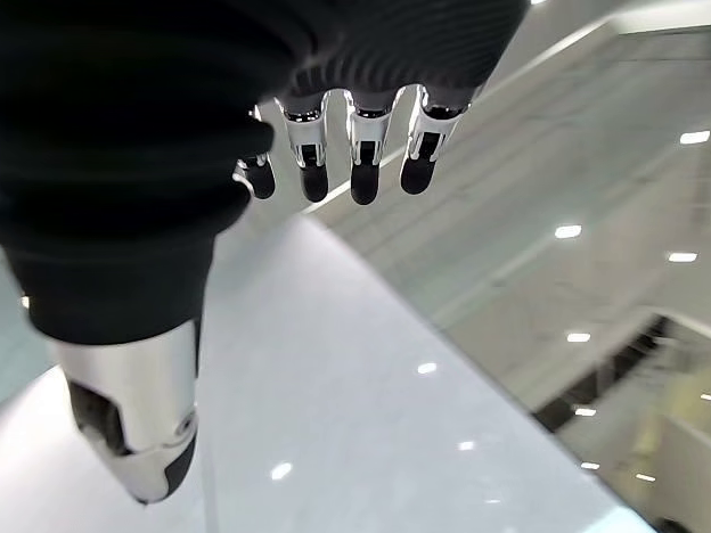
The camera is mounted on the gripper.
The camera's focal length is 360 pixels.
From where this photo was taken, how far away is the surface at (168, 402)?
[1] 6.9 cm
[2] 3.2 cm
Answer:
[1]
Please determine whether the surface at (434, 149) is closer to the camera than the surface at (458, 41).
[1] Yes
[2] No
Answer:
[2]
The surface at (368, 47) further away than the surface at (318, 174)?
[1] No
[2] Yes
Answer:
[1]
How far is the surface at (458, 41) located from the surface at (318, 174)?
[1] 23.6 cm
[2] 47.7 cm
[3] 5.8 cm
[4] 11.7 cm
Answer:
[4]
